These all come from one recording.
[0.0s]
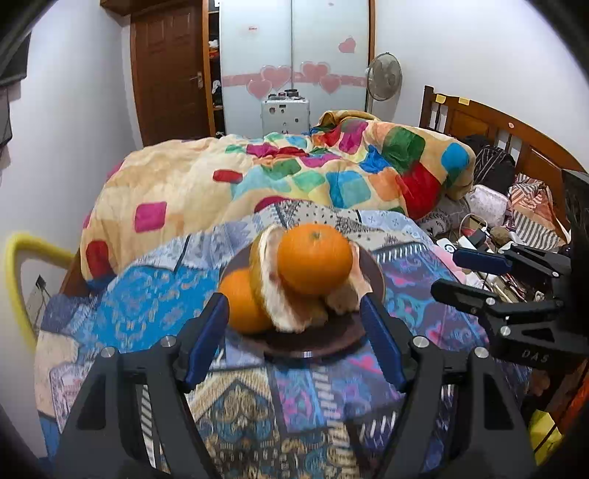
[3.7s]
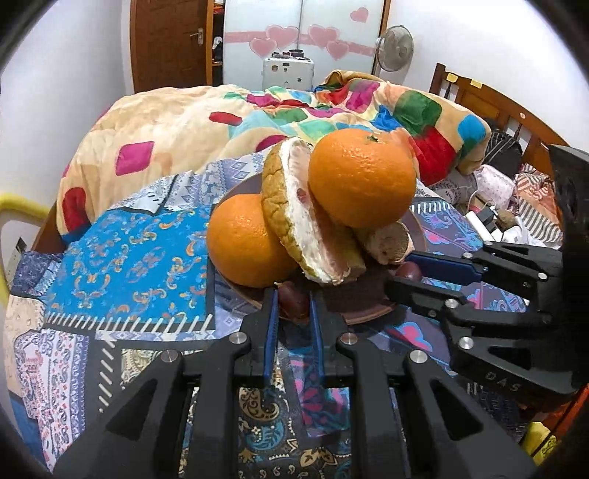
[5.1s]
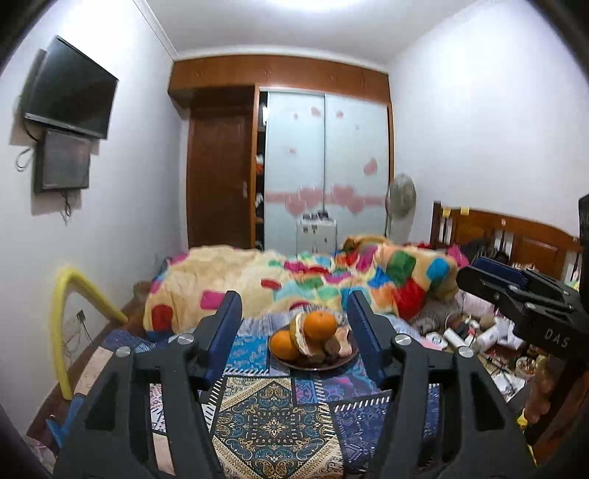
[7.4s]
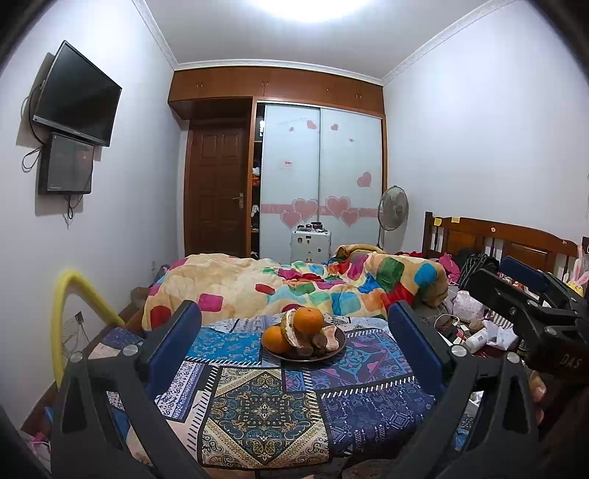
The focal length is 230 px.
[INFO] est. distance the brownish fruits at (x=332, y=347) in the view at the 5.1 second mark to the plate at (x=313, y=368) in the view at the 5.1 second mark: 5.3 cm
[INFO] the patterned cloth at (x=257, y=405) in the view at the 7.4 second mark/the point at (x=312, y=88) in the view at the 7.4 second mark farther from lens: The point at (x=312, y=88) in the view at the 7.4 second mark
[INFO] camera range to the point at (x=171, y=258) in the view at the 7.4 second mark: 248.4 cm
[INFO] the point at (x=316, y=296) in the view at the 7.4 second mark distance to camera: 87.1 cm
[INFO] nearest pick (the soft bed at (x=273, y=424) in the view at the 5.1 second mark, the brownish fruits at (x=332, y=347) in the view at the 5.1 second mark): The soft bed
